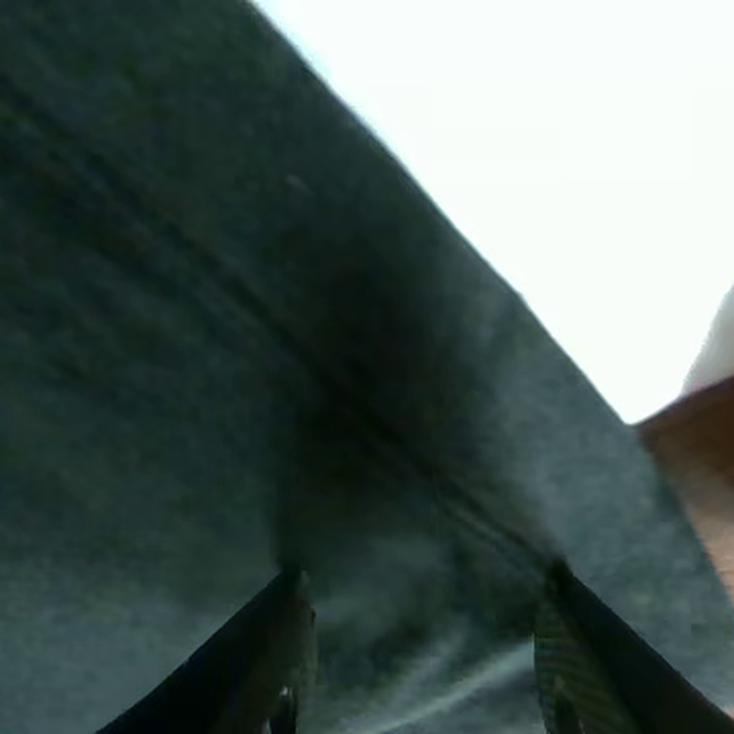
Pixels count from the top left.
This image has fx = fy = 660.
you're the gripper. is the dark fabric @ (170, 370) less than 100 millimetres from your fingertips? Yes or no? Yes
